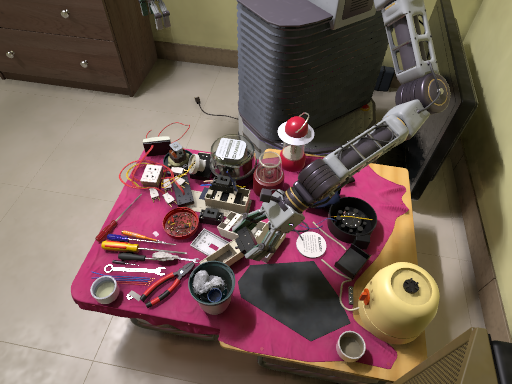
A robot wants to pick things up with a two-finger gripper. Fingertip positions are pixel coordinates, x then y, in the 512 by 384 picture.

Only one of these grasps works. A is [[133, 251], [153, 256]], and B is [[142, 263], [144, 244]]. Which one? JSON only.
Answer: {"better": "B", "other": "too_narrow"}

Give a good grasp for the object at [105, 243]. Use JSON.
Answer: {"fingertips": [[142, 264], [145, 244]]}

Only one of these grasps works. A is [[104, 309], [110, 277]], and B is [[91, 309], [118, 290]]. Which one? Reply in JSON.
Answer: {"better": "A", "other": "finger_hits_object"}

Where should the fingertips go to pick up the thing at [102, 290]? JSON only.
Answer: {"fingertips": [[92, 303], [122, 282]]}

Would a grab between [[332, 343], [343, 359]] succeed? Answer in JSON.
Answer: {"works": false, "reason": "finger_hits_object"}

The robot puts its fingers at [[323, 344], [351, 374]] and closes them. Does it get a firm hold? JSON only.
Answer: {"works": false, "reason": "slips"}

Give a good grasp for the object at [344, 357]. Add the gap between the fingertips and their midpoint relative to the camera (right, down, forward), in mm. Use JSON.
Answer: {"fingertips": [[337, 366], [348, 350]], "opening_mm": 46, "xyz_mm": [207, 397, 873]}

